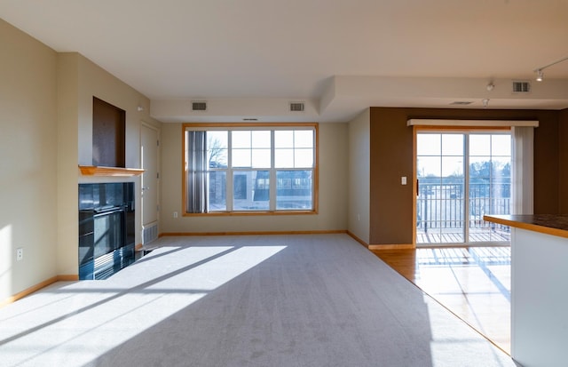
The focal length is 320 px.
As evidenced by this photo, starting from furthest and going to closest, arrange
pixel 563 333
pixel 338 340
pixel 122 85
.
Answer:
pixel 122 85, pixel 338 340, pixel 563 333

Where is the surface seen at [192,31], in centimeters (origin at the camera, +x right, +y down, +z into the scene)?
(-89, -148, 312)

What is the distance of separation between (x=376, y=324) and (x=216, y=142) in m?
5.01

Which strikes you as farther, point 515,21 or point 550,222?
point 515,21

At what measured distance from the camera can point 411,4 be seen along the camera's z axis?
8.62 ft

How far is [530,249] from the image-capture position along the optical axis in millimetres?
1926

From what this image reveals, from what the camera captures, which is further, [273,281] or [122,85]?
[122,85]

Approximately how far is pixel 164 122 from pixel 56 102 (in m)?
2.84

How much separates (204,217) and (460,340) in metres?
5.11

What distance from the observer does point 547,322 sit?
1804 millimetres

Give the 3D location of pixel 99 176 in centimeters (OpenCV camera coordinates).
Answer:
(-230, -9, 402)

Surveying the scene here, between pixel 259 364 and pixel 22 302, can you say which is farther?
pixel 22 302

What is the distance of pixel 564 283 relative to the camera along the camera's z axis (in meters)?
1.70

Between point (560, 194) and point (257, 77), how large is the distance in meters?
5.21

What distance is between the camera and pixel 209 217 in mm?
6488

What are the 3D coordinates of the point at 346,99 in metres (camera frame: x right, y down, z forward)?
(0.92, -1.22, 4.70)

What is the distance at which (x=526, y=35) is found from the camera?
126 inches

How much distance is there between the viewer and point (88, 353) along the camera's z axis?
209cm

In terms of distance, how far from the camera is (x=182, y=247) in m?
5.31

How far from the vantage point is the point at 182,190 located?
21.1ft

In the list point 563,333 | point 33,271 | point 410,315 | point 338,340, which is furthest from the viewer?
point 33,271

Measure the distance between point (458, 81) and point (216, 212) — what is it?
4.79 meters

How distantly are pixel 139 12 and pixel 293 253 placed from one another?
3561mm
